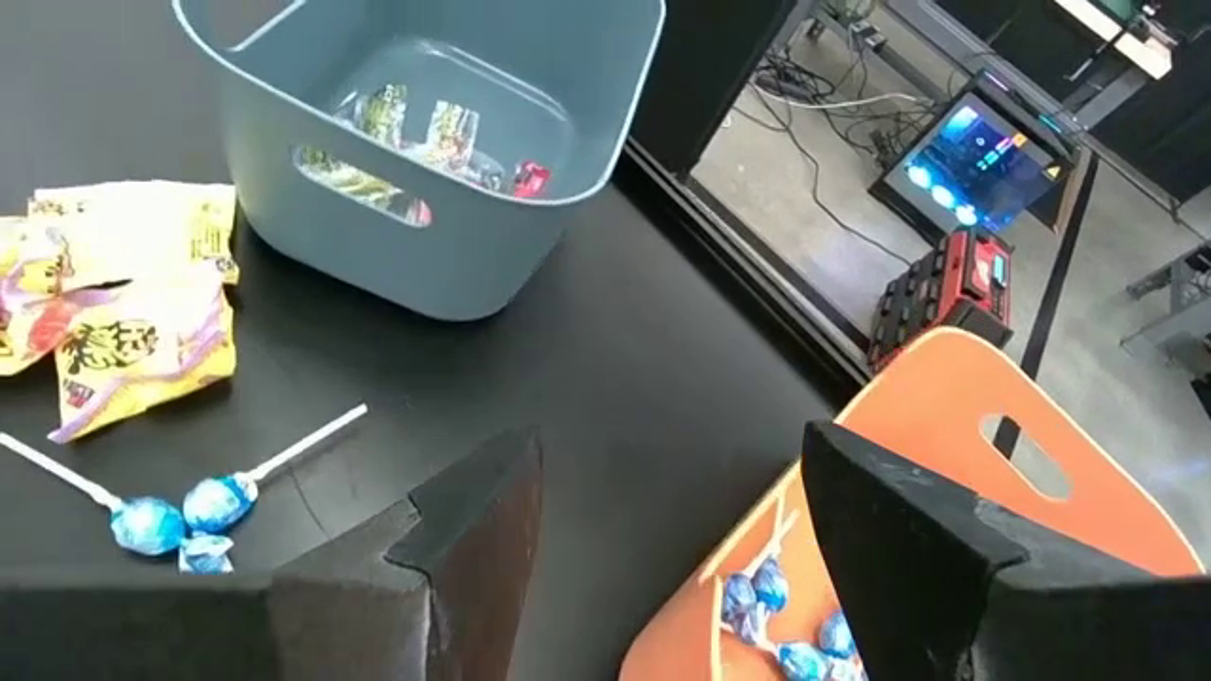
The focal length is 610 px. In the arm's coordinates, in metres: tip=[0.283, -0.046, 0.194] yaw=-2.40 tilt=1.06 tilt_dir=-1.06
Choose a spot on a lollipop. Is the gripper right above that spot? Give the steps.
Lollipop: at (220, 500)
Going straight down, the gripper lands at: (458, 655)
Error right in the image ≈ -0.103 m
Error up in the image ≈ 0.043 m
Image right, in the arm's axes = (cos(yaw), sin(yaw)) = (cos(-2.40), sin(-2.40)) = (-0.737, -0.675)
Image up, in the arm's axes = (-sin(yaw), cos(yaw)) = (0.675, -0.737)
Move = error right × image right + error up × image up = -0.103 × (-0.737, -0.675) + 0.043 × (0.675, -0.737) = (0.105, 0.038) m
New position = tip + move = (0.283, -0.046) + (0.105, 0.038) = (0.388, -0.008) m
Length of the move = √(0.105² + 0.038²) = 0.112 m
Lined up (within 0.02 m)? 0.112 ≥ 0.02, so no
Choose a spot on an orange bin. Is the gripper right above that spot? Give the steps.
Orange bin: at (952, 384)
Going straight down, the gripper lands at: (458, 655)
Error right in the image ≈ 0.235 m
Error up in the image ≈ 0.138 m
Image right, in the arm's axes = (cos(yaw), sin(yaw)) = (cos(-2.40), sin(-2.40)) = (-0.737, -0.675)
Image up, in the arm's axes = (-sin(yaw), cos(yaw)) = (0.675, -0.737)
Move = error right × image right + error up × image up = 0.235 × (-0.737, -0.675) + 0.138 × (0.675, -0.737) = (-0.080, -0.260) m
New position = tip + move = (0.283, -0.046) + (-0.080, -0.260) = (0.203, -0.306) m
Length of the move = √((-0.080)² + (-0.260)²) = 0.272 m
Lined up (within 0.02 m)? 0.272 ≥ 0.02, so no
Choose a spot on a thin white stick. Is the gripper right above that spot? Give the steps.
Thin white stick: at (258, 473)
Going straight down, the gripper lands at: (458, 655)
Error right in the image ≈ -0.096 m
Error up in the image ≈ 0.059 m
Image right, in the arm's axes = (cos(yaw), sin(yaw)) = (cos(-2.40), sin(-2.40)) = (-0.737, -0.675)
Image up, in the arm's axes = (-sin(yaw), cos(yaw)) = (0.675, -0.737)
Move = error right × image right + error up × image up = -0.096 × (-0.737, -0.675) + 0.059 × (0.675, -0.737) = (0.111, 0.021) m
New position = tip + move = (0.283, -0.046) + (0.111, 0.021) = (0.394, -0.025) m
Length of the move = √(0.111² + 0.021²) = 0.113 m
Lined up (within 0.02 m)? 0.113 ≥ 0.02, so no
